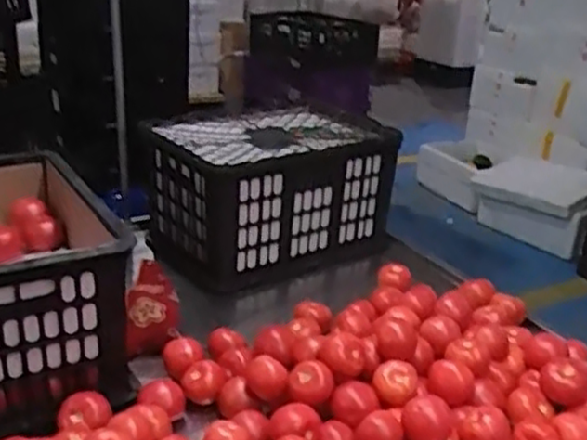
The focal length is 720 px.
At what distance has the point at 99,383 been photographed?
3.397 ft

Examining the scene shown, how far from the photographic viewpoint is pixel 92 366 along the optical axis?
3.341ft

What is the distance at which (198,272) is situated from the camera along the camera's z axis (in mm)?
1385

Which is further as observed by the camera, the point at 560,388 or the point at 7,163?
the point at 7,163

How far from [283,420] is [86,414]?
10.47 inches

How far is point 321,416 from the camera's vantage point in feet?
3.183

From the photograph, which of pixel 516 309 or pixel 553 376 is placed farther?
pixel 516 309

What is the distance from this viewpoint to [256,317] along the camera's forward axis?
58.63 inches

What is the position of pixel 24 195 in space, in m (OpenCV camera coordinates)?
(-0.465, -0.043, 1.239)

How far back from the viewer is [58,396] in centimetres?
100.5

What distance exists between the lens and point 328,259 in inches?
60.30

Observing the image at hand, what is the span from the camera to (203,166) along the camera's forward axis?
130.8 cm

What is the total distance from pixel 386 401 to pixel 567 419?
0.830 ft

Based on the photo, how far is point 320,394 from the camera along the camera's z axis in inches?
38.15

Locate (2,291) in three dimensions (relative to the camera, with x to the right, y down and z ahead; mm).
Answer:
(-363, 90, 890)

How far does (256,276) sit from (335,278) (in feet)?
0.681

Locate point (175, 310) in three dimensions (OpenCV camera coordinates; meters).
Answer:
(-0.208, 0.159, 1.251)

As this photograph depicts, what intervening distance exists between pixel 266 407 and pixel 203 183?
46.0cm

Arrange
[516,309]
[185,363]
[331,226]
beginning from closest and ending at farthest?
[185,363], [516,309], [331,226]

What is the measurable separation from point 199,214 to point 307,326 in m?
0.298

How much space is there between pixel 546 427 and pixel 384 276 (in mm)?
451

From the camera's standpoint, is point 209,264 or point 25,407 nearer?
point 25,407

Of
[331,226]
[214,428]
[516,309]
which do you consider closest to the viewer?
[214,428]
